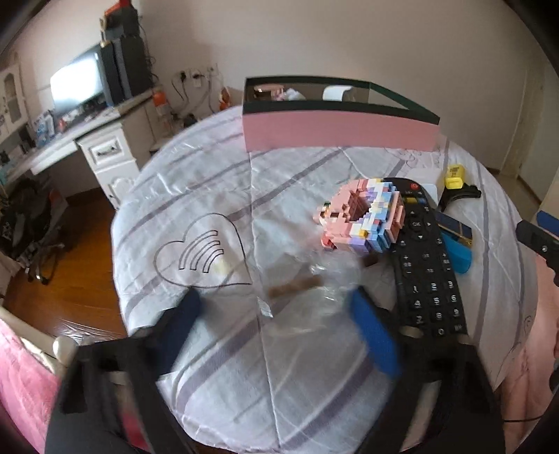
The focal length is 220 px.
Query: How far from the camera would you say the spot at pixel (287, 399) is? Answer in metres. Number only.
Result: 0.077
Query: Give the 3D distance separating the spot at pixel (307, 131) and the spot at pixel (396, 76). Answer in metres. Number only.
Result: 1.500
Query: With the spot at pixel (295, 262) as zero, what's the depth of the spot at pixel (396, 76)? Answer in metres. Number only.
Result: 0.905
Query: Which one is farther, camera-wise: the spot at pixel (307, 131) or the spot at pixel (442, 126)?
Result: spot at pixel (442, 126)
Query: When you look at this picture and think about how far things are from the camera, which would you say is nearer, the spot at pixel (383, 89) or the spot at pixel (419, 125)?
Result: spot at pixel (419, 125)
Query: I'd like to know the distance between the spot at pixel (287, 399) and the spot at pixel (442, 126). Answer in metres. Number only.
Result: 2.167
Query: Find the real distance, not the image one, between the spot at pixel (383, 89) and the spot at pixel (295, 262). Answer in metres. Number only.
Result: 0.420
